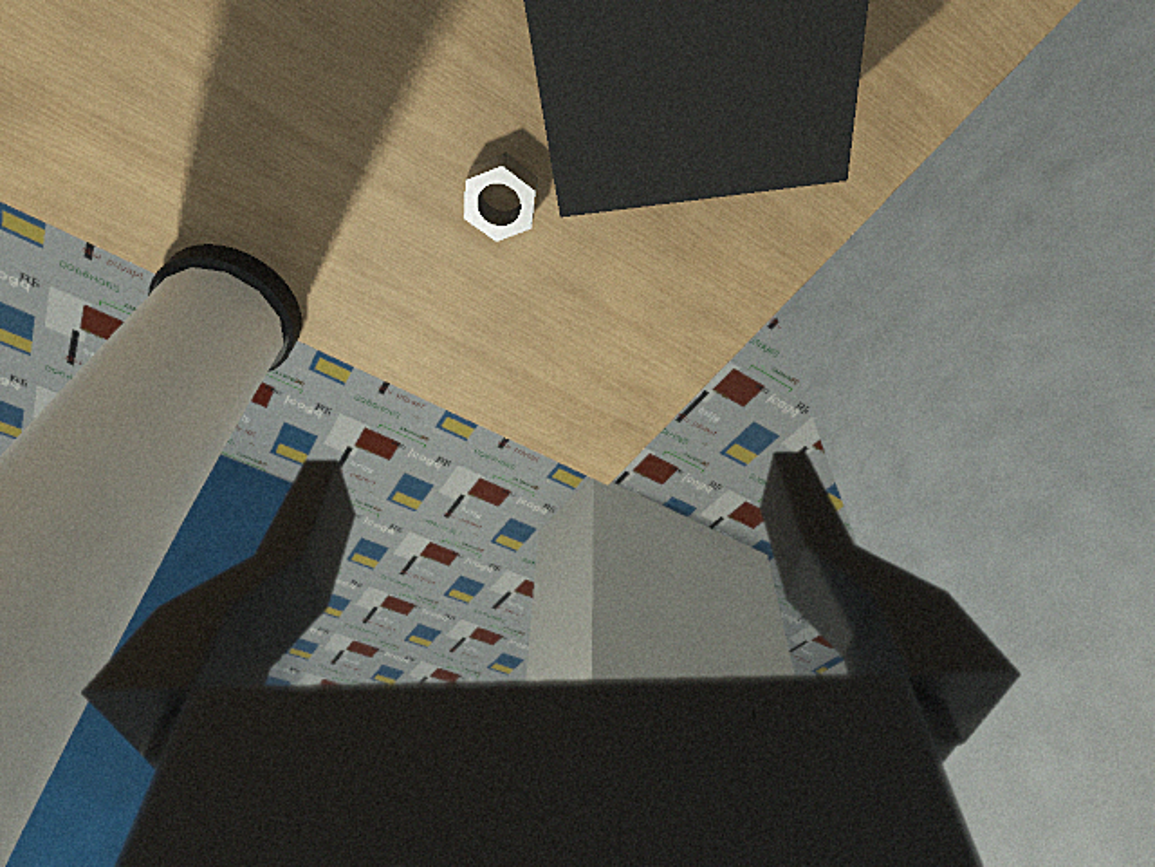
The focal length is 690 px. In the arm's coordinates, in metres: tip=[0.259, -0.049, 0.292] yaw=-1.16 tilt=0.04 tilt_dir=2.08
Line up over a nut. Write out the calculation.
Nut: pixel (491, 215)
Where the gripper would land: (581, 99)
Error right in the picture ≈ -0.054 m
Error up in the picture ≈ -0.083 m
Picture right, in the arm's axes = (cos(yaw), sin(yaw)) = (cos(-1.16), sin(-1.16)) = (0.399, -0.917)
Picture up, in the arm's axes = (-sin(yaw), cos(yaw)) = (0.917, 0.399)
Move = error right × picture right + error up × picture up = -0.054 × (0.399, -0.917) + (-0.083) × (0.917, 0.399) = (-0.098, 0.016) m
Goal = tip + move = (0.259, -0.049) + (-0.098, 0.016) = (0.161, -0.033) m
Distance to move = √((-0.098)² + 0.016²) = 0.099 m
Already lined up (within 0.02 m)? 0.099 ≥ 0.02, so no
